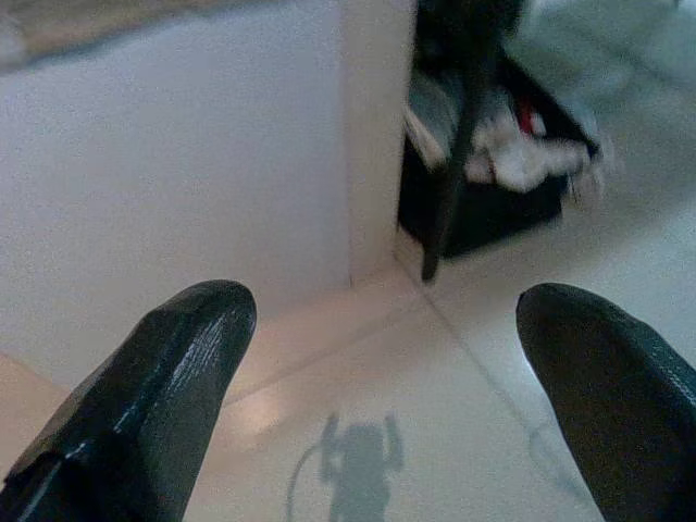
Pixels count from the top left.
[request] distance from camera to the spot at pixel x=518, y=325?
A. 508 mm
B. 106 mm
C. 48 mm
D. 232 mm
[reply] B
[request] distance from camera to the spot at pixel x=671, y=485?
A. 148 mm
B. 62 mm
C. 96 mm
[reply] B
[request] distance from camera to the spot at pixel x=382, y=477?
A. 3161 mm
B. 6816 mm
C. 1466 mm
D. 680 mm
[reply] D
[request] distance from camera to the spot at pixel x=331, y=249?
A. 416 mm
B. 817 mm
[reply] B
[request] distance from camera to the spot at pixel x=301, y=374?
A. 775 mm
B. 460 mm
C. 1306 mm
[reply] A
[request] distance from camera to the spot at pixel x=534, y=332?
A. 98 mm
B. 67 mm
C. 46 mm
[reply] A
